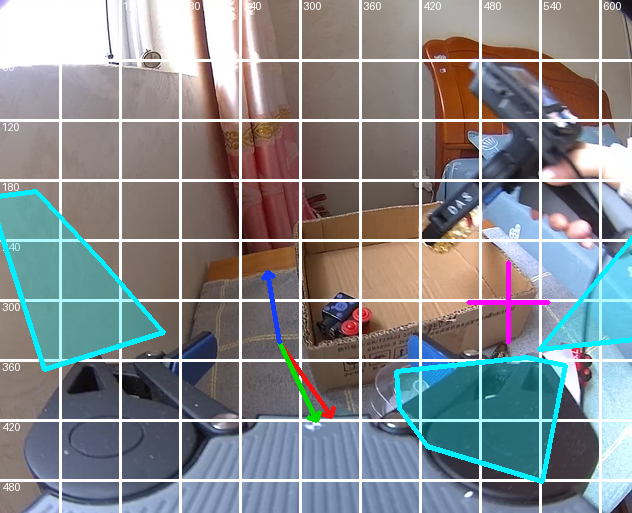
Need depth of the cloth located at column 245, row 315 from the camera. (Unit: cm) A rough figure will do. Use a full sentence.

Seen from the camera, the cloth located at column 245, row 315 lies at a depth of 39 cm.

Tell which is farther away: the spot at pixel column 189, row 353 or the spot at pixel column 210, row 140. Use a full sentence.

Depth comparison of the spot at pixel column 189, row 353 and the spot at pixel column 210, row 140: the farther is the spot at pixel column 210, row 140.

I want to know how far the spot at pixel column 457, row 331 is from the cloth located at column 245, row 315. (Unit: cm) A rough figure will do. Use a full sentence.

The direct distance between the spot at pixel column 457, row 331 and the cloth located at column 245, row 315 works out to 27 cm.

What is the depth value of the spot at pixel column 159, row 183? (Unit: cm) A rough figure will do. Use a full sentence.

The distance from the camera to the spot at pixel column 159, row 183 is 35 cm.

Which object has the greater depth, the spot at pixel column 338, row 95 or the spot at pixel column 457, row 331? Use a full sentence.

From the camera's viewpoint, the farther of the spot at pixel column 338, row 95 and the spot at pixel column 457, row 331 is the spot at pixel column 338, row 95.

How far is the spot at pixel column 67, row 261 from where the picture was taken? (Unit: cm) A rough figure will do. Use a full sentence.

Along the camera's viewing axis, the spot at pixel column 67, row 261 is 17 cm out.

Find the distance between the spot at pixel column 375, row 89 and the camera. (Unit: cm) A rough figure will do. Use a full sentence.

The spot at pixel column 375, row 89 appears at a camera distance of 122 cm.

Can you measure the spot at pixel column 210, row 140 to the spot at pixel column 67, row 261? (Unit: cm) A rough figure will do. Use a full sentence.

Measured in 3D, the distance from the spot at pixel column 210, row 140 to the spot at pixel column 67, row 261 is 56 cm.

